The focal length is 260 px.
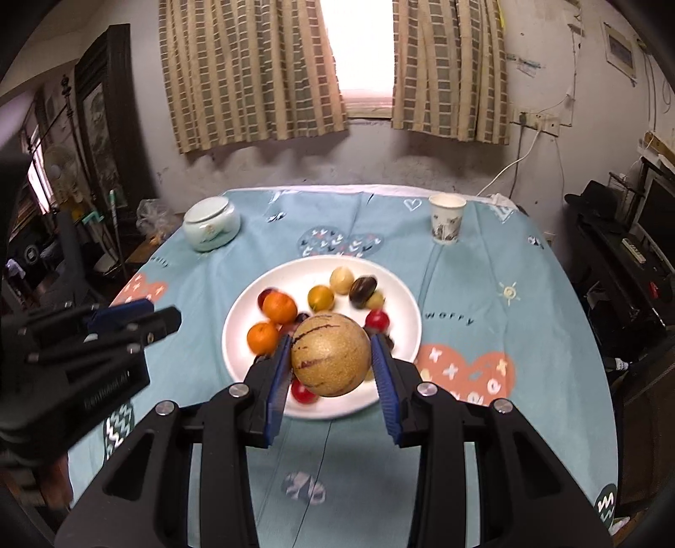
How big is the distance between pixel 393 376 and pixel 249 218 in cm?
58.9

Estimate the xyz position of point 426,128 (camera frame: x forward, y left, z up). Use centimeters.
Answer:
(80.5, -33.9, 54.1)

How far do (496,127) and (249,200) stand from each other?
35.02 inches

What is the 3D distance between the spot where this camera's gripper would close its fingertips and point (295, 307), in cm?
19.5

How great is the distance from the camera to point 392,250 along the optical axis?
46.2 cm

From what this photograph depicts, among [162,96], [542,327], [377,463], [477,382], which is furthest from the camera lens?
[162,96]

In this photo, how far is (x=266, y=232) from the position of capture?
0.545m

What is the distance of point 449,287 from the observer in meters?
0.380

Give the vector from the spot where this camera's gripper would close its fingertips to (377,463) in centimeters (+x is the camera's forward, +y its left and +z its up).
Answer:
(8.3, -4.3, -15.6)

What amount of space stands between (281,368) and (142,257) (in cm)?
137.5

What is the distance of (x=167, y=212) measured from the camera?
99.3 centimetres

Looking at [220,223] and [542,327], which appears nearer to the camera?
[542,327]

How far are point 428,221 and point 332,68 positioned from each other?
753 mm

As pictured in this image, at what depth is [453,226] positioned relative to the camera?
1.430ft

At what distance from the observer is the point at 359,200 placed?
60.2 cm

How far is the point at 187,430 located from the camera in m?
0.060

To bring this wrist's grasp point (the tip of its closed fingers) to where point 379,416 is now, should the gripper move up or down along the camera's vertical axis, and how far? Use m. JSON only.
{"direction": "down", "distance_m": 0.117}

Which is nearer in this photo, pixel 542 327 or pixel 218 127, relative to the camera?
pixel 542 327

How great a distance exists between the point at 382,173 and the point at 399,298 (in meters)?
0.885

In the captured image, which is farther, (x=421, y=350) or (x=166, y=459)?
(x=421, y=350)

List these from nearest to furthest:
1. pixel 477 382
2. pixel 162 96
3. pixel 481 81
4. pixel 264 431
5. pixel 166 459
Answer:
pixel 166 459, pixel 264 431, pixel 477 382, pixel 481 81, pixel 162 96

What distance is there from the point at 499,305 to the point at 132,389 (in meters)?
0.419

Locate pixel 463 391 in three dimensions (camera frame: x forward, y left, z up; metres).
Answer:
(0.255, -0.151, -0.136)

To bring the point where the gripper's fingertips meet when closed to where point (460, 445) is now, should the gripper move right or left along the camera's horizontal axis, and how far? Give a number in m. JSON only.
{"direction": "right", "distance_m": 0.032}

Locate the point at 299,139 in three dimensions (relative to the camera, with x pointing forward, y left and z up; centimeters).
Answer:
(104.3, 15.5, 60.7)

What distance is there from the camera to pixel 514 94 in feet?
2.171

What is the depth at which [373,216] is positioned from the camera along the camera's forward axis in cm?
55.1
